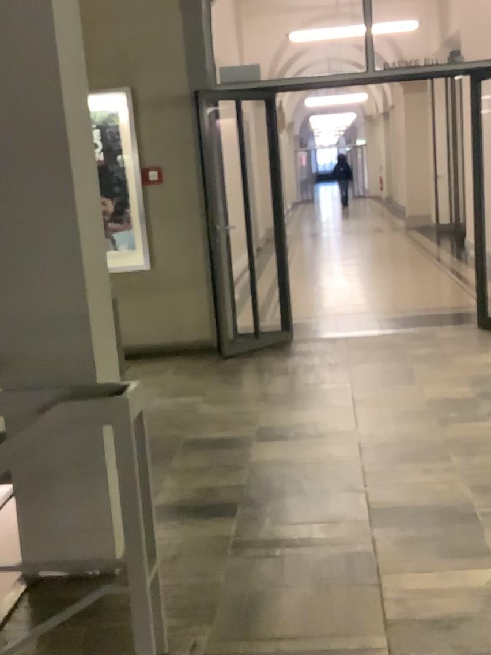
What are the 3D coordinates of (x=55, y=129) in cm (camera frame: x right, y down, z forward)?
(-69, -72, 338)

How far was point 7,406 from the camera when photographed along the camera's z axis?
2.88 m

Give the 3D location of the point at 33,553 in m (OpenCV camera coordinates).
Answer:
(-0.81, 0.86, 3.55)

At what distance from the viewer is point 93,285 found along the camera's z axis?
3.54 meters

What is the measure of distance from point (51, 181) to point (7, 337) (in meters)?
0.61

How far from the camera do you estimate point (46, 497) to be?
3.52 m

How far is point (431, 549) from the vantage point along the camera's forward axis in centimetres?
355

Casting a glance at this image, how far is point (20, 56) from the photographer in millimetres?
3315

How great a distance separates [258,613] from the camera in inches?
125

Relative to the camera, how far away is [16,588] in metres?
3.42

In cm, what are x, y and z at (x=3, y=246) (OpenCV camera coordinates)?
(-90, -30, 344)

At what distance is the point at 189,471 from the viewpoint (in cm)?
465

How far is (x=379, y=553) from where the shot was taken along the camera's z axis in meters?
3.56
